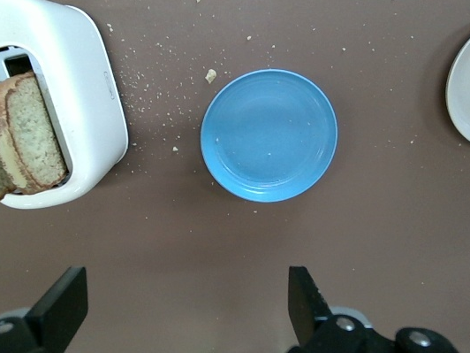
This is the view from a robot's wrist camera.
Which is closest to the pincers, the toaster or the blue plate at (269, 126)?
The toaster
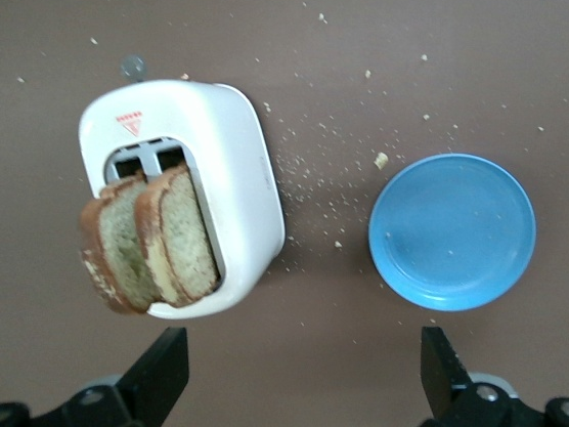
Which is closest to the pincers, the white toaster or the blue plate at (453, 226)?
The white toaster
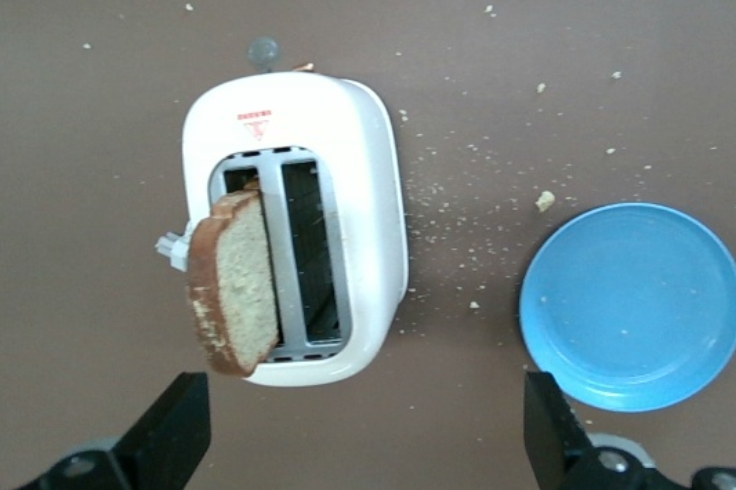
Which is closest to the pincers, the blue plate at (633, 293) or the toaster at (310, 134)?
The toaster
